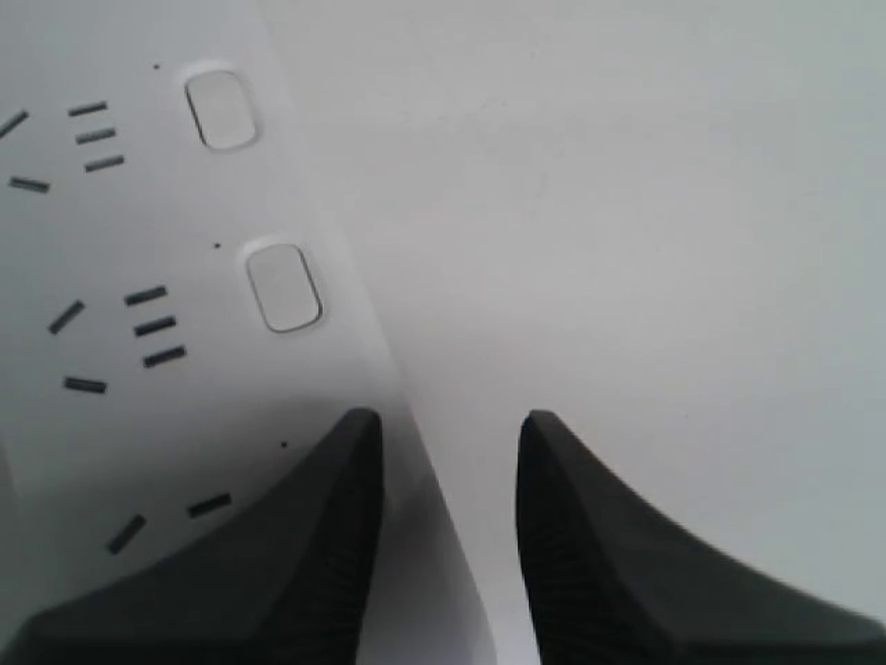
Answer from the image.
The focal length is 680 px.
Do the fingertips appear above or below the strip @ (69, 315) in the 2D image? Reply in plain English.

The fingertips appear below the strip @ (69, 315) in the 2D image.

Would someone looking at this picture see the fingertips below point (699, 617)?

No.

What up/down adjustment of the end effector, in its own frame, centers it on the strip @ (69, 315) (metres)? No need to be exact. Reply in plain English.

It's 0.03 metres up.

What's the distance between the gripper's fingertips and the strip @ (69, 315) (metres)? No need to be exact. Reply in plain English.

Close to 0.08 metres.

